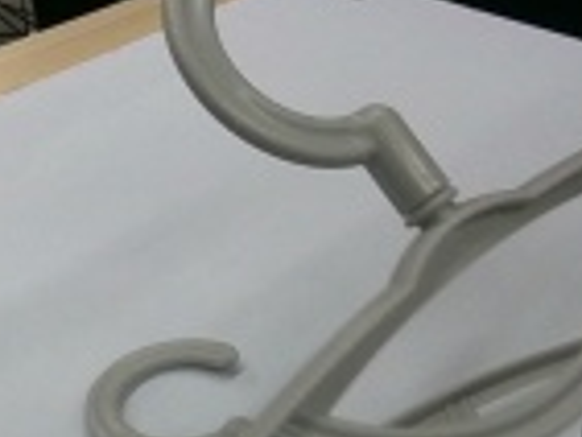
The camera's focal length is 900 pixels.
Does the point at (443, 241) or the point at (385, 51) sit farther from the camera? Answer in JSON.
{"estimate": "point at (385, 51)"}
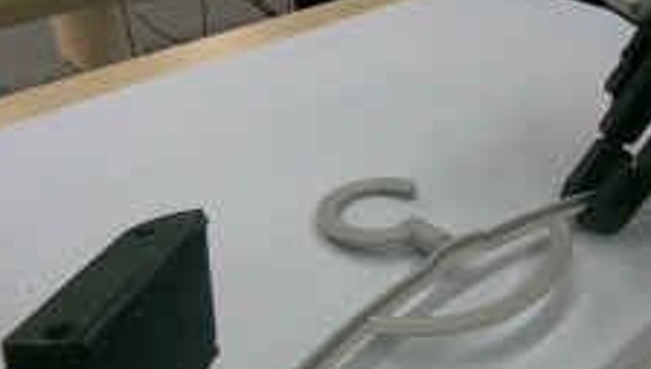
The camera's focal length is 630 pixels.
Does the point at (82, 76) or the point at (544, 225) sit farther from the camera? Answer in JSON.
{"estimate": "point at (82, 76)"}
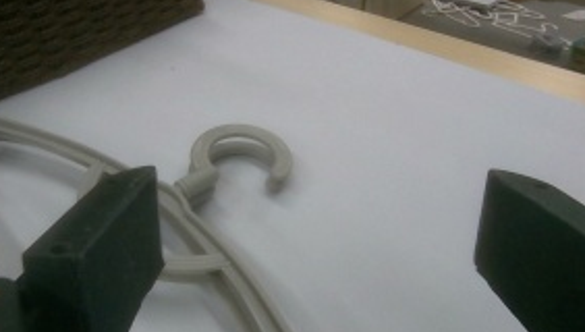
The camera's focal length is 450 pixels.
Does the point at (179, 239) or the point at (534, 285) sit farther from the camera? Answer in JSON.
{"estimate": "point at (179, 239)"}
